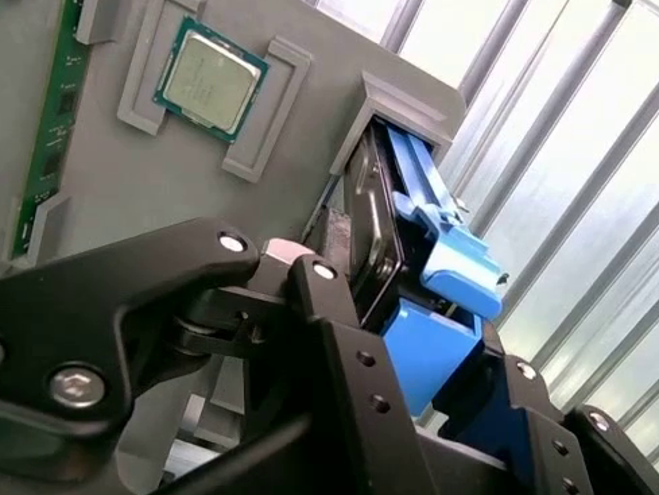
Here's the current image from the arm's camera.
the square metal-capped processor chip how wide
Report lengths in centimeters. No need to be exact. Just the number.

4

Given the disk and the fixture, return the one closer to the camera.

disk

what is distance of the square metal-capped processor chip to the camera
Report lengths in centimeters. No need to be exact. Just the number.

21

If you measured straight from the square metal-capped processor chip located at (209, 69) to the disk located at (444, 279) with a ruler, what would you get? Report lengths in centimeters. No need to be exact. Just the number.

16

